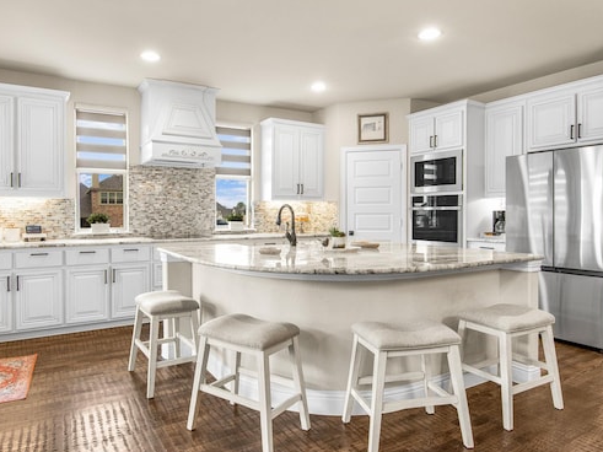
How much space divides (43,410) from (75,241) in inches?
91.0

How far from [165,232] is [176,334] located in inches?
97.6

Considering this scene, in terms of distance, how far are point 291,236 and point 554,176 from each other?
249 cm

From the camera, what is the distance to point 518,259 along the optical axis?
115 inches

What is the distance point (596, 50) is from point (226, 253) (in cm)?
392

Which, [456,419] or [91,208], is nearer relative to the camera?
[456,419]

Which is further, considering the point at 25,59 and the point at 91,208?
the point at 91,208

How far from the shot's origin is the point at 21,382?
311 centimetres

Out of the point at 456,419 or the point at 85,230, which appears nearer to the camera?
the point at 456,419

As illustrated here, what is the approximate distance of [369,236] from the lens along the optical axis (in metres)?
6.19

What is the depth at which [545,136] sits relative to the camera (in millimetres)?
4638

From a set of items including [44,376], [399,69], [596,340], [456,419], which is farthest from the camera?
[399,69]

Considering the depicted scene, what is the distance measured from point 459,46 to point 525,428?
10.4 ft

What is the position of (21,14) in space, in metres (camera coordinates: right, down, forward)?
(-2.12, -1.60, 3.27)

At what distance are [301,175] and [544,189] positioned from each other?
305cm

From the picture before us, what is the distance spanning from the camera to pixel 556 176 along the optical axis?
13.7 feet

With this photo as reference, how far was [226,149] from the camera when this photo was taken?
612 centimetres

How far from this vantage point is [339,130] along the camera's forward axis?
20.7 ft

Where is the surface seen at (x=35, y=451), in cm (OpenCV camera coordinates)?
(-135, 114, 222)

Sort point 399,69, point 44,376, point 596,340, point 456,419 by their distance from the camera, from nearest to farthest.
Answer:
point 456,419 < point 44,376 < point 596,340 < point 399,69

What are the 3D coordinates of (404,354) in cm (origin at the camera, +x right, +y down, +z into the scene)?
(50, 62, 222)

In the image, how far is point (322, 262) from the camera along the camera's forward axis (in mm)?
2670

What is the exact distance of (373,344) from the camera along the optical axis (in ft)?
7.27
